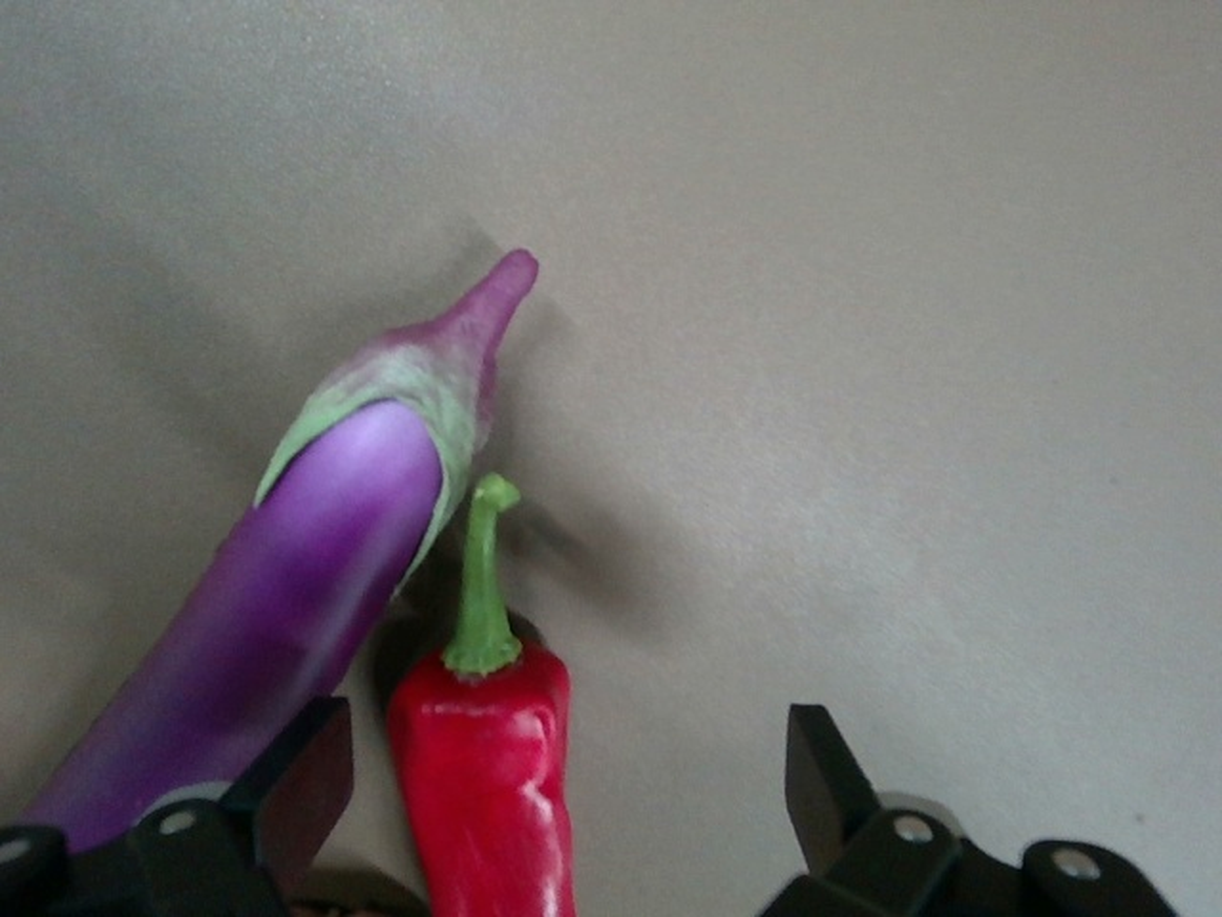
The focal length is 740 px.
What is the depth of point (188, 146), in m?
0.158
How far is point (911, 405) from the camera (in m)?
0.190
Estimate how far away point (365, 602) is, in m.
0.146
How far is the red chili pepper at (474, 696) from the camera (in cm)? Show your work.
Actual span ~ 4.0 cm
Opposite edges: (391, 698), (569, 694)
Apparent span = sqrt((569 - 391)**2 + (698 - 694)**2) = 178 px
Depth = focal length * actual span / apparent span = 740 * 4.0 / 178 = 16.6 cm
